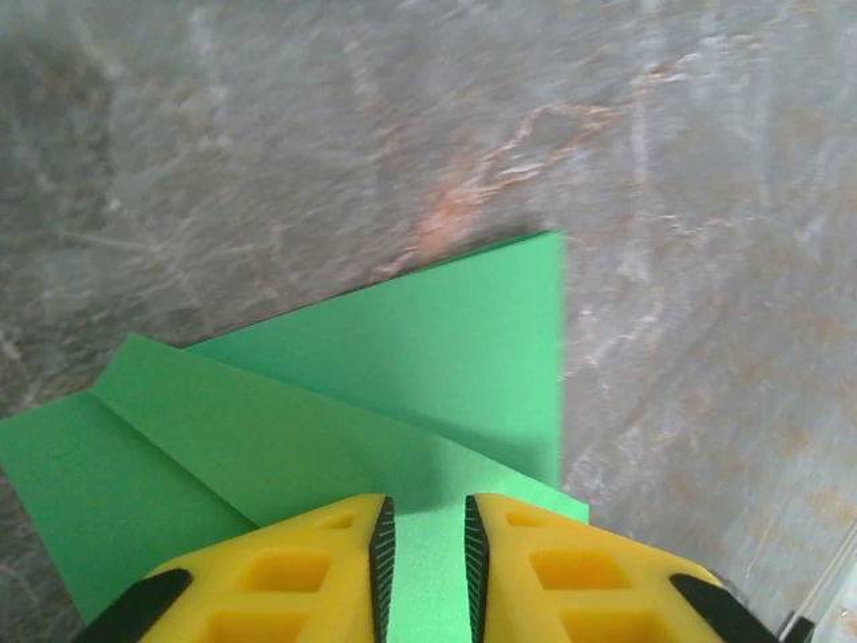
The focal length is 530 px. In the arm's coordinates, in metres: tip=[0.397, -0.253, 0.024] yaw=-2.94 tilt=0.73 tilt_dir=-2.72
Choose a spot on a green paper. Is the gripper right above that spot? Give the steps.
Green paper: at (281, 449)
Spot straight below the gripper: (410, 504)
Error right in the image ≈ -0.022 m
Error up in the image ≈ 0.021 m
Image right, in the arm's axes = (cos(yaw), sin(yaw)) = (cos(-2.94), sin(-2.94)) = (-0.980, -0.200)
Image up, in the arm's axes = (-sin(yaw), cos(yaw)) = (0.200, -0.980)
Move = error right · image right + error up · image up = -0.022 · (-0.980, -0.200) + 0.021 · (0.200, -0.980) = (0.026, -0.016) m
New position = tip + move = (0.397, -0.253) + (0.026, -0.016) = (0.423, -0.269) m
Distance to move = √(0.026² + (-0.016)²) = 0.031 m
Lined up (within 0.02 m)? 0.031 ≥ 0.02, so no
